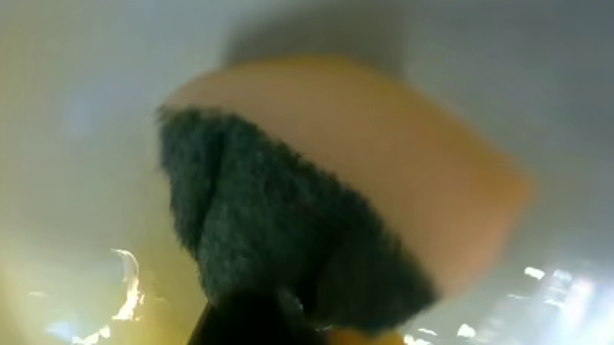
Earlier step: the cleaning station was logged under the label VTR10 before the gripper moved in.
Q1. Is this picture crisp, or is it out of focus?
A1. Blurry and out of focus

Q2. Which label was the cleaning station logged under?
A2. The cleaning station was logged under the label VTR10.

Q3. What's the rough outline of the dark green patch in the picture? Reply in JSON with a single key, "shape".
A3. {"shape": "irregular, roughly triangular"}

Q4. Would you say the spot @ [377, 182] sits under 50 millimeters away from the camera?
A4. No

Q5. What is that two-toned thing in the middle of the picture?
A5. Looks like a scrubbing sponge

